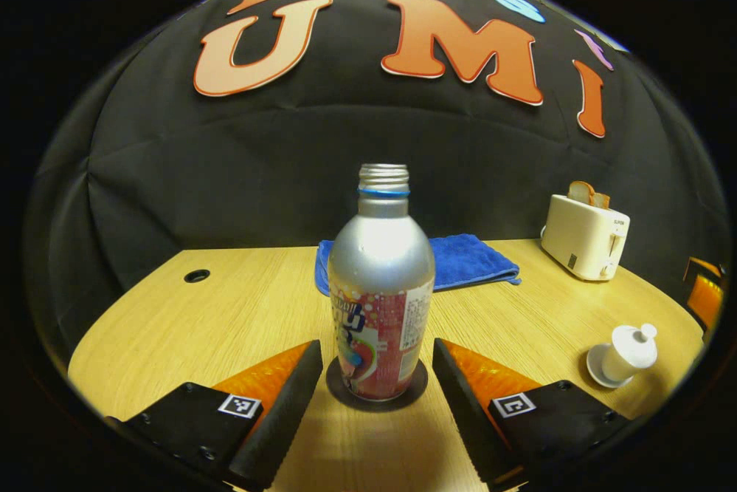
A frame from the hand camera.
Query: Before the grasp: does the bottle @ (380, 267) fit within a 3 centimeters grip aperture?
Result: No
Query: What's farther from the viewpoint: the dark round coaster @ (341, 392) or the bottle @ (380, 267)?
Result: dark round coaster
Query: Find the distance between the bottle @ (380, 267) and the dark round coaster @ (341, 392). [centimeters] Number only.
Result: 12.3
